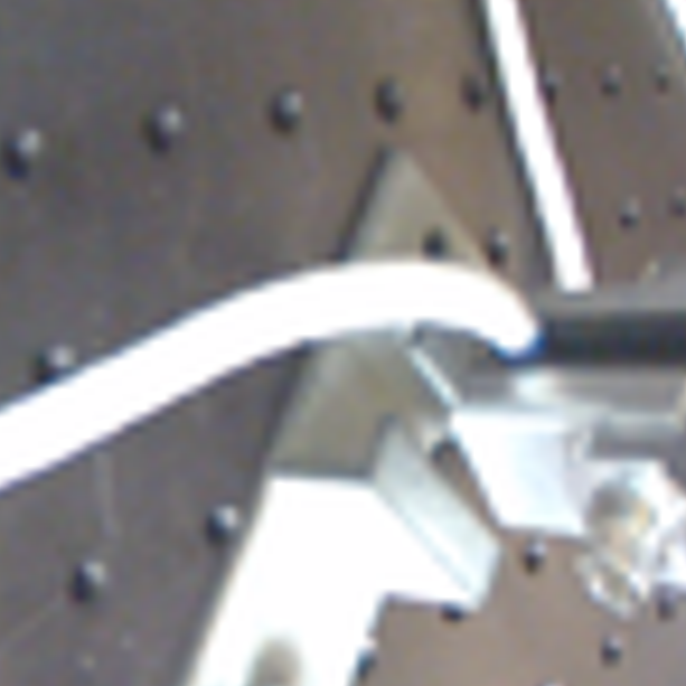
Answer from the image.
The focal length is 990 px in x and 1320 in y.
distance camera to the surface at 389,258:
7.1 in.
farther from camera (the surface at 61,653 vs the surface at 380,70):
The surface at 380,70.
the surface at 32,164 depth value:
5.5 in.
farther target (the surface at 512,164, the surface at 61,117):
The surface at 512,164.
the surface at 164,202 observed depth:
6.1 in.
